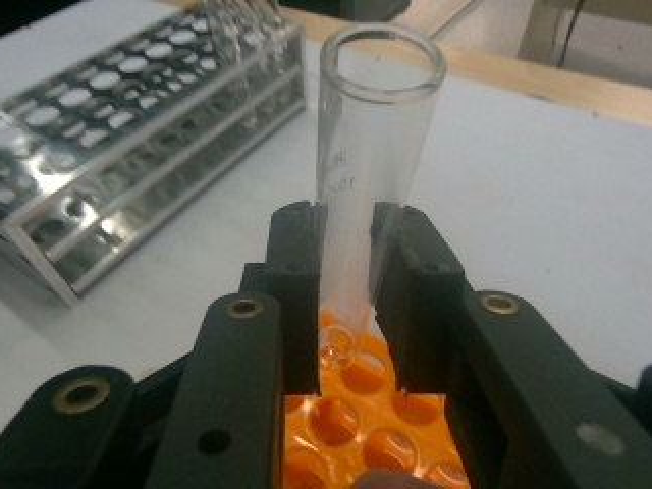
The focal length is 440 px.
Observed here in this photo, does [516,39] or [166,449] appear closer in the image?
[166,449]

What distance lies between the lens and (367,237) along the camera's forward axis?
84 mm

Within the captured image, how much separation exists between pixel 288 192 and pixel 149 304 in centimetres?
12.1

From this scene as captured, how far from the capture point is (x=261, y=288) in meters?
0.08

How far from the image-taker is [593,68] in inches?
68.78

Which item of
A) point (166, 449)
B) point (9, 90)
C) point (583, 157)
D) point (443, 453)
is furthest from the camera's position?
point (9, 90)

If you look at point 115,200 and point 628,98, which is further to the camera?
point 628,98

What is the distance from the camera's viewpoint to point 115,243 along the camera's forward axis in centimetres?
26.4

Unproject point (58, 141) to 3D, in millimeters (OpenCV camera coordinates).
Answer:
(-147, -57, 237)

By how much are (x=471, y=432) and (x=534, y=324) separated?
0.068 ft

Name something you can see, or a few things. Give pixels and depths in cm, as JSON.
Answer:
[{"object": "test tube", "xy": [367, 161], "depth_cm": 7.1}]

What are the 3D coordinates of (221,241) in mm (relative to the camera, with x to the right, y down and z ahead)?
(-68, -2, 284)

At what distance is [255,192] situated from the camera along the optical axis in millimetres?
314

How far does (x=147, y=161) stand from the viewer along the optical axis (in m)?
0.27

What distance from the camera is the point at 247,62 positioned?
0.30 m

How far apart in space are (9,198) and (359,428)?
194 mm

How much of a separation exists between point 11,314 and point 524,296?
296 millimetres

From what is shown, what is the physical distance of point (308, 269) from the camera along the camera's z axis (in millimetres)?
80
